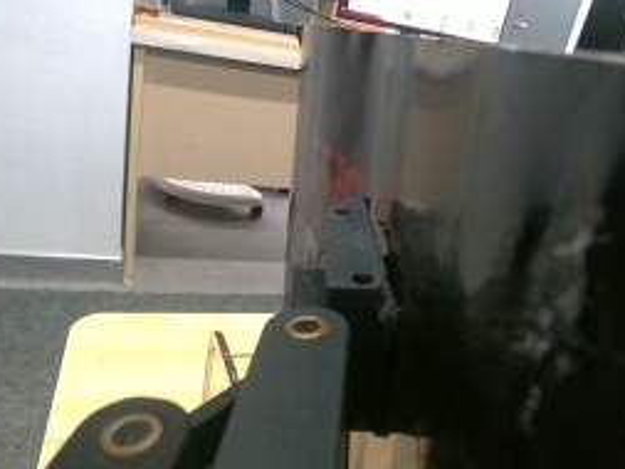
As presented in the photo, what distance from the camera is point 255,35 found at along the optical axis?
4.923ft

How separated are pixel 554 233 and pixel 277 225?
80.67 inches

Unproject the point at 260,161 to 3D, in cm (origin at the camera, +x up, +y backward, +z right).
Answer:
(21.4, -156.7, -14.9)

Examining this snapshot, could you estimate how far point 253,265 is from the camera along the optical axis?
179.9 cm

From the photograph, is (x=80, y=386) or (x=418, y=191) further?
(x=80, y=386)

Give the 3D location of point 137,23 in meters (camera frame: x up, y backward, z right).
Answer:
(0.526, -1.325, -0.435)

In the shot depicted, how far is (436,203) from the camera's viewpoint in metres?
0.081

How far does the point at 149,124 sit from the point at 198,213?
0.668 m

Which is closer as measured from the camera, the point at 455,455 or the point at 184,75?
the point at 455,455

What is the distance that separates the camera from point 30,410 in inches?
44.93

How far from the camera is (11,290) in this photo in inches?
58.79

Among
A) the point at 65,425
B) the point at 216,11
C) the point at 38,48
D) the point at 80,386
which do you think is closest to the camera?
the point at 65,425

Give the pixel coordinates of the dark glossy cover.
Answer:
(549, 287)

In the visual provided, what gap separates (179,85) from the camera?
1.419 m

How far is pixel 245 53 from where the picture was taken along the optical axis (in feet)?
4.535

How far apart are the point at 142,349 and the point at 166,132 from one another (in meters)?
1.138

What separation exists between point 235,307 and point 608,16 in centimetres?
175.6

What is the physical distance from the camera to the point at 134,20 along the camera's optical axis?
52.18 inches
